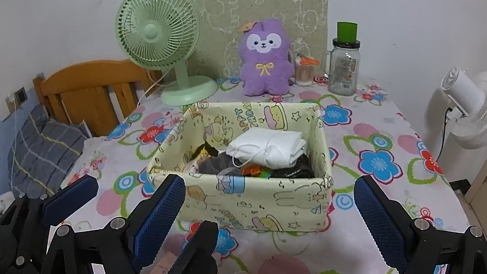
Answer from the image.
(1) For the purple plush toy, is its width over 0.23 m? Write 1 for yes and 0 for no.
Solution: 0
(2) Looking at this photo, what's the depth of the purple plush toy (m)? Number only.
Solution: 0.54
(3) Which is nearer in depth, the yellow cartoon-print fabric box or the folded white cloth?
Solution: yellow cartoon-print fabric box
